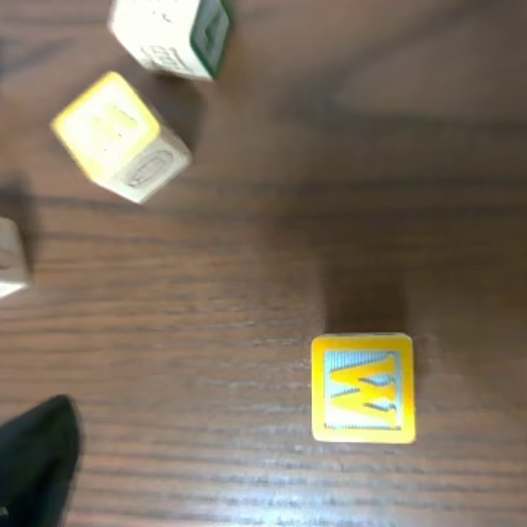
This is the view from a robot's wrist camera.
- How far up or down in the gripper frame must the TCP shift to be aligned with the small cream wooden block at pixel (131, 154)?
- 0.037 metres up
- does the yellow block at pixel (362, 363) fall within 0.1 metres of gripper tips
- yes
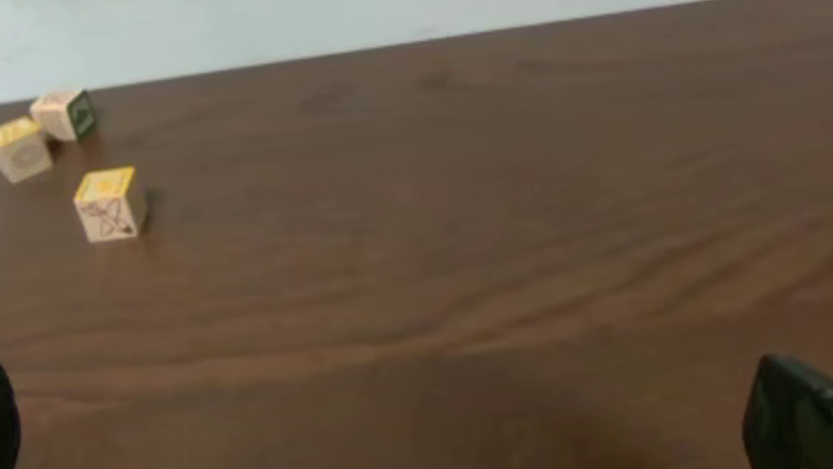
- does the yellow block at pixel (108, 180) fall within 0.2 metres of gripper tips
- no
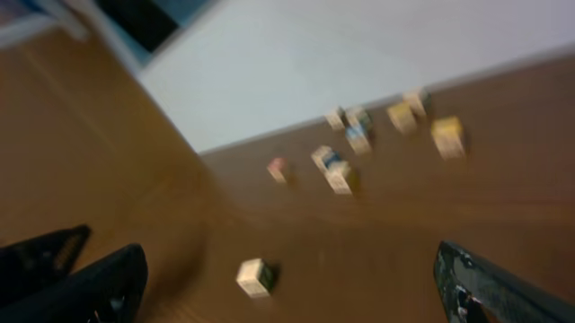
- does the small cream wooden block at pixel (446, 128) fall within 0.2 metres of gripper tips
- no
